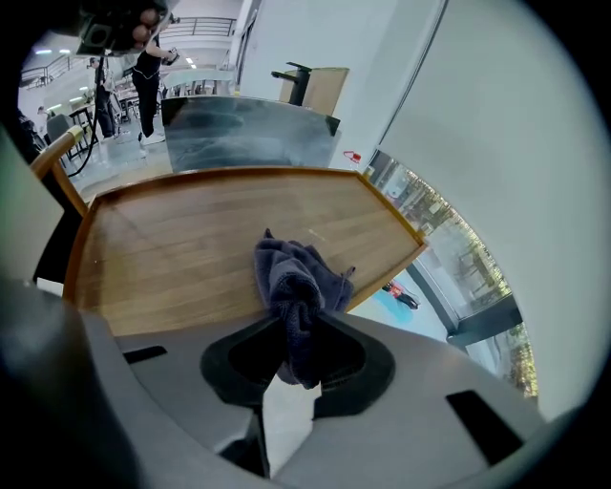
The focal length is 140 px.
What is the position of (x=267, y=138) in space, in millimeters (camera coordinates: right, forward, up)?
(-101, 355, 287)

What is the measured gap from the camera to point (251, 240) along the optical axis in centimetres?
18.5

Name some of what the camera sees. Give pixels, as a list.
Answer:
- crumpled dark blue-grey cloth (297, 276)

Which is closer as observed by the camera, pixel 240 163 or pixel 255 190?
pixel 255 190

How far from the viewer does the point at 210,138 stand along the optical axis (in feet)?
0.913

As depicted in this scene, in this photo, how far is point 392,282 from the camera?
0.490 m

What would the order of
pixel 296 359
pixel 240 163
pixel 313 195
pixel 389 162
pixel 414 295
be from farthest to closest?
pixel 389 162
pixel 414 295
pixel 240 163
pixel 313 195
pixel 296 359

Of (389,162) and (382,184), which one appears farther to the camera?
(382,184)

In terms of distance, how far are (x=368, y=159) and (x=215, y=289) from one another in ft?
2.514

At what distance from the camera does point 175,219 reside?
164mm

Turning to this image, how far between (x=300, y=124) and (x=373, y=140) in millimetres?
380

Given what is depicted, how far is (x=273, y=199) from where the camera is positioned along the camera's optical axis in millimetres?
243

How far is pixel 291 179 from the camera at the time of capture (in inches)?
11.59

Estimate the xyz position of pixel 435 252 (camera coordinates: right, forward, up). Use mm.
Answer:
(838, 718, -82)

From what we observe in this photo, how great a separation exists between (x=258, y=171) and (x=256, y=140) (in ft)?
0.534

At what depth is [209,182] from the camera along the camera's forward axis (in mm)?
220

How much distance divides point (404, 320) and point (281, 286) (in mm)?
580

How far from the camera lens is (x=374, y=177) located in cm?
70.0
